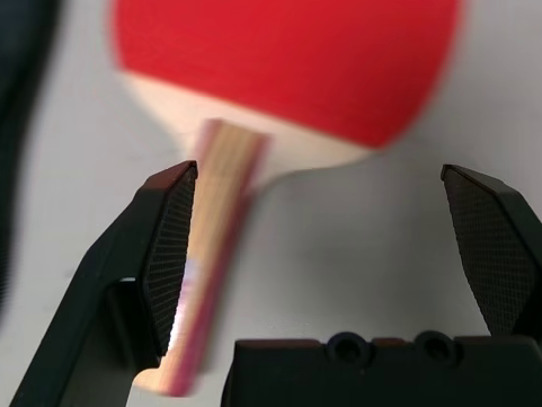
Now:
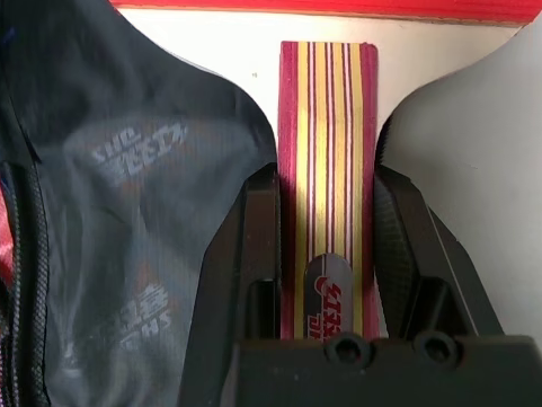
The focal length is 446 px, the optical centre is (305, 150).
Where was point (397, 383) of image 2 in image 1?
on the gripper
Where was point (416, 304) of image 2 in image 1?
on the gripper
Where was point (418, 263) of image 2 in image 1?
on the gripper
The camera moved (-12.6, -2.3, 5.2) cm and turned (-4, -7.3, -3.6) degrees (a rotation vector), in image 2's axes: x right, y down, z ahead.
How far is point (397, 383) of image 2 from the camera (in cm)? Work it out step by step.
In image 1: it moves with the camera, so can't triangulate
Depth by eye ≈ 6.1 cm
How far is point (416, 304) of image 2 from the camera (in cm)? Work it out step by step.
In image 1: it moves with the camera, so can't triangulate
Depth by eye ≈ 9.5 cm
